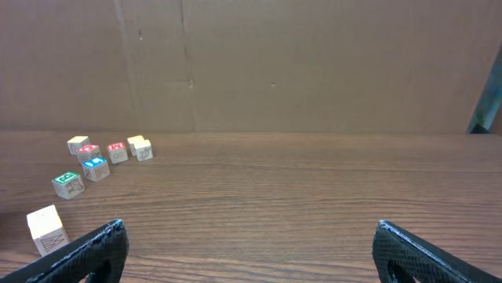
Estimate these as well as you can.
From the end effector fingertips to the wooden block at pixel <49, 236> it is 328 millimeters.
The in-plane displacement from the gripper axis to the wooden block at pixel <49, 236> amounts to 241 millimeters to the left and 160 millimeters down.
